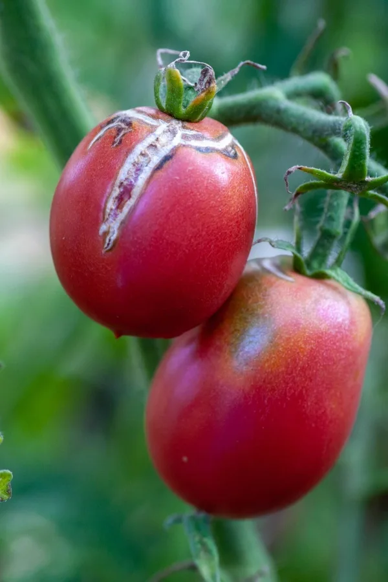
Distance (the green calyx at pixel (x=189, y=86), the green stem at pixel (x=328, y=229)) (cm): 6
the tomato at pixel (x=260, y=393) depth (from camera) (cm): 29
range to the green stem at pixel (x=328, y=229) (cm): 30
pixel (x=34, y=92) or the green calyx at pixel (x=189, y=86) farther away: pixel (x=34, y=92)
pixel (x=214, y=447) depth value (cm): 29
